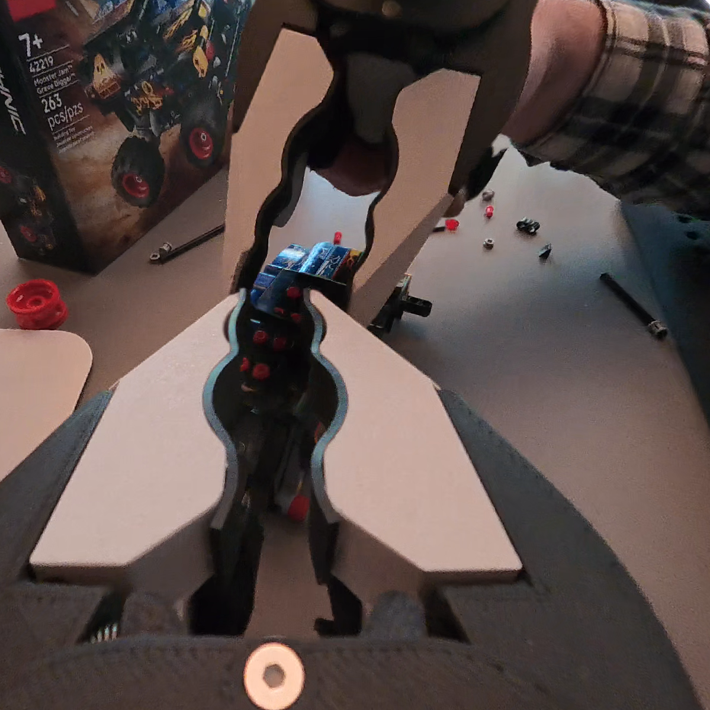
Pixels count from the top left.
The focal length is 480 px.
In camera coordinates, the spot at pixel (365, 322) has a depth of 17cm.
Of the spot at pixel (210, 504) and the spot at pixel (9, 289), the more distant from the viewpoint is the spot at pixel (9, 289).
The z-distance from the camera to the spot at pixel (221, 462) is 8cm.
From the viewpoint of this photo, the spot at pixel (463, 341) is 32cm away.
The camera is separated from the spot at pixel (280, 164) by 16cm.
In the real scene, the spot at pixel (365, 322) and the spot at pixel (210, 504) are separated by 11cm, point to point.
